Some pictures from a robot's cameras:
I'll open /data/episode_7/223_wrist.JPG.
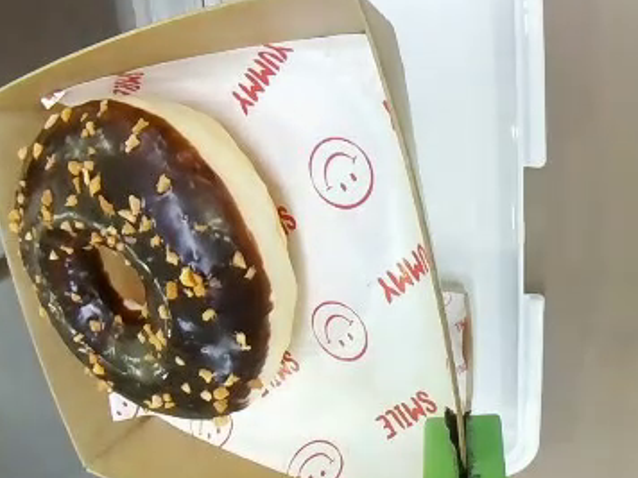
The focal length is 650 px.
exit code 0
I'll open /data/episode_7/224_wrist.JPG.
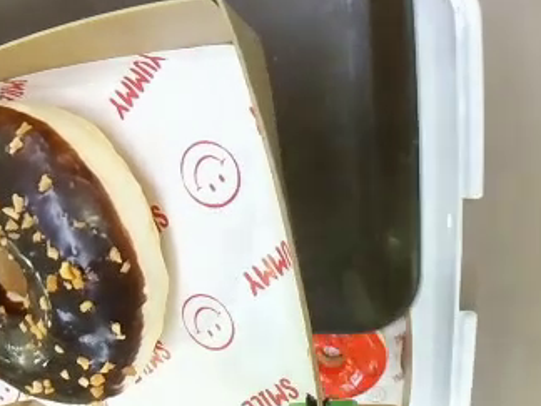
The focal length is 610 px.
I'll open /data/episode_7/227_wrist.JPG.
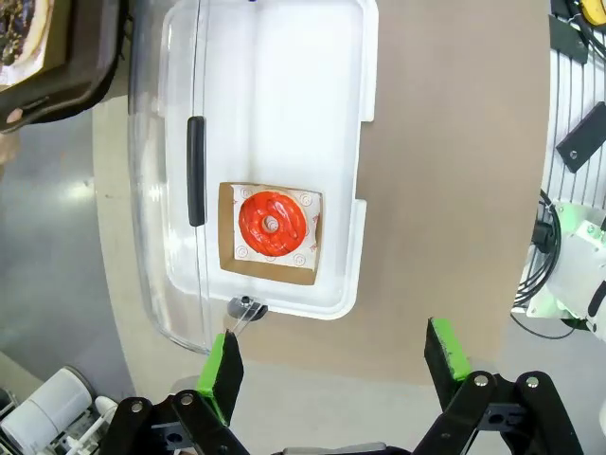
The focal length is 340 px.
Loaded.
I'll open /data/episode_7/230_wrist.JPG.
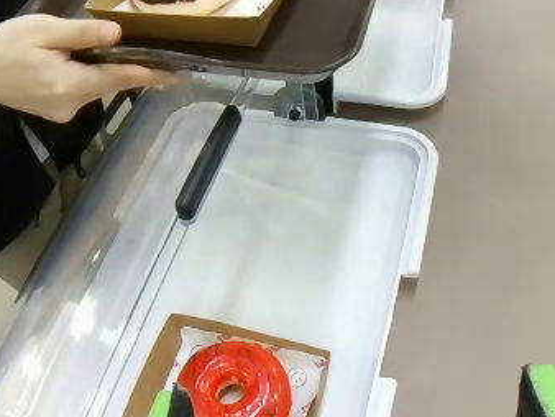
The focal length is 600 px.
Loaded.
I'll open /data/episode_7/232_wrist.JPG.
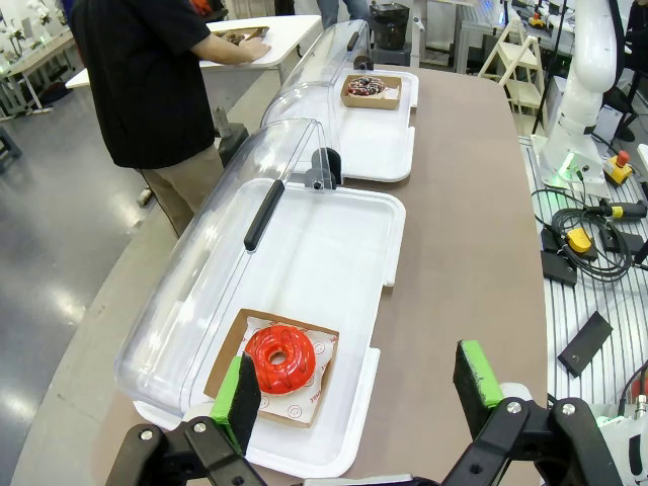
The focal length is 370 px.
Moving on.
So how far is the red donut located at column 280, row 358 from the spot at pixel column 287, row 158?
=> 256 millimeters
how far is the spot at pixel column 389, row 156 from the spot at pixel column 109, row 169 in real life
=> 2302 millimeters
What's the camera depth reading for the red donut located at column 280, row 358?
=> 455 millimeters
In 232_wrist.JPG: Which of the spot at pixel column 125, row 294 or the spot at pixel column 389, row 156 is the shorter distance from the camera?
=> the spot at pixel column 389, row 156
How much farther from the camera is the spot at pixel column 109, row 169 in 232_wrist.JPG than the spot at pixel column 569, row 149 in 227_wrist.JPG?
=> 1812 millimeters
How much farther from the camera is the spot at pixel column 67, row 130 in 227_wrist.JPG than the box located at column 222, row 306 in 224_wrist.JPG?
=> 1404 millimeters
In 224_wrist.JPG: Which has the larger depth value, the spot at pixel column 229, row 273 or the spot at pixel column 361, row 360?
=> the spot at pixel column 361, row 360
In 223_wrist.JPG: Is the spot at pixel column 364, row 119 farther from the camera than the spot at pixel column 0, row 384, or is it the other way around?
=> the spot at pixel column 0, row 384
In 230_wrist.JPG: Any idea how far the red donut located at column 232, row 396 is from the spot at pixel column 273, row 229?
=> 180 millimeters
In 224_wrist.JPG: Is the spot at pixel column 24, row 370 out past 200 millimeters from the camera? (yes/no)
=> no
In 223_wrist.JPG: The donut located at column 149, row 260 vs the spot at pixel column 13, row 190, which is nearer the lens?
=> the donut located at column 149, row 260
